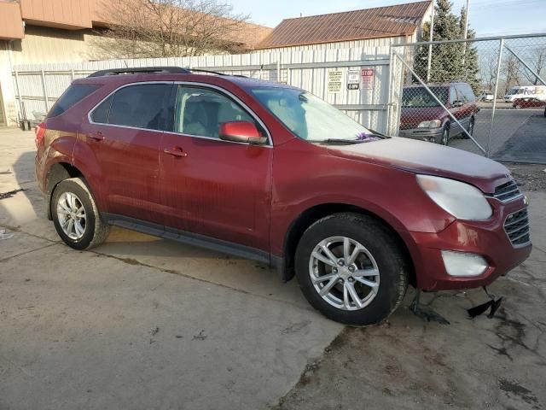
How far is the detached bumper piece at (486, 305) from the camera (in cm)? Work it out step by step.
Edges: (487, 289), (469, 317)
Actual size: about 25.2 cm
Size in the image = sqrt((487 - 469)^2 + (317 - 289)^2) = 33 px
Focal length: about 430 px
Distance from the camera = focal length * actual size / size in the image = 430 * 25.2 / 33 = 328.4 cm
